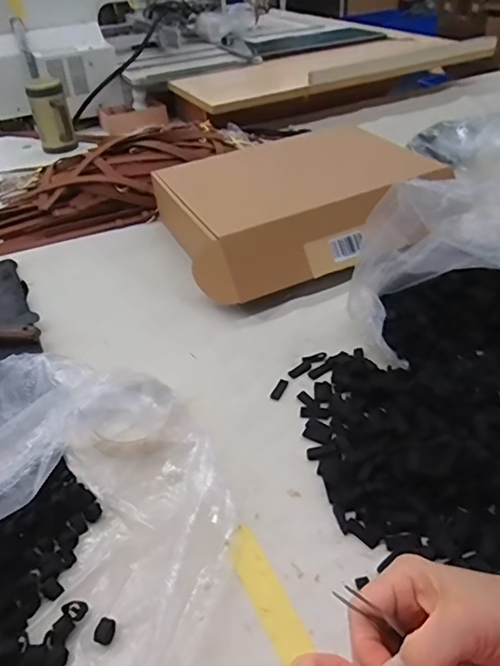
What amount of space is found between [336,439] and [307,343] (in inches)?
5.66

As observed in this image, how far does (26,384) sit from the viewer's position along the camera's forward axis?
1.534 feet

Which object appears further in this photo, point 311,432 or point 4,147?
point 4,147

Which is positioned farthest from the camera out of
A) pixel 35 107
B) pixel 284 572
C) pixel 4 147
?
pixel 4 147

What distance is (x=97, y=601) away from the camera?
360 millimetres

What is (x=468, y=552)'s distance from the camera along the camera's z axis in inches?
14.45

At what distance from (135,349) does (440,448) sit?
0.347 meters

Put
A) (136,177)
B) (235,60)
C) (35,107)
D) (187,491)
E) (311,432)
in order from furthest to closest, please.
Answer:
(235,60)
(35,107)
(136,177)
(311,432)
(187,491)

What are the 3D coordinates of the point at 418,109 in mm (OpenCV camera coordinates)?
(478, -634, 1443)

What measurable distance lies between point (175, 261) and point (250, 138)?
13.76 inches

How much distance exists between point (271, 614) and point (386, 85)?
147.3 centimetres

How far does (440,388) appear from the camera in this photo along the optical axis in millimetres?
473

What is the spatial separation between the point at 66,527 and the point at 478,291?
19.29 inches

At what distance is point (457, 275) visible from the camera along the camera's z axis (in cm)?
59.9

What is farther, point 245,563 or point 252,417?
point 252,417

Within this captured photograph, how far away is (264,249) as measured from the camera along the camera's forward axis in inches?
24.42

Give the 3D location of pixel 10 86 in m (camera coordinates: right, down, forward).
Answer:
(-0.642, -0.663, 1.365)

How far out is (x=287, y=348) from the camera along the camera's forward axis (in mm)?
571

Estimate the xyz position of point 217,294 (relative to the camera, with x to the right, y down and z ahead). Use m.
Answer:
(-0.041, -0.048, 0.635)

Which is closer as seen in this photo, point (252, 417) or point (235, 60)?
point (252, 417)

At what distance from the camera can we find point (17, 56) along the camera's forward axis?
132.1 centimetres

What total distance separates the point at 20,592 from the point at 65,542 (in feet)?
0.146

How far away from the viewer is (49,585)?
368 mm
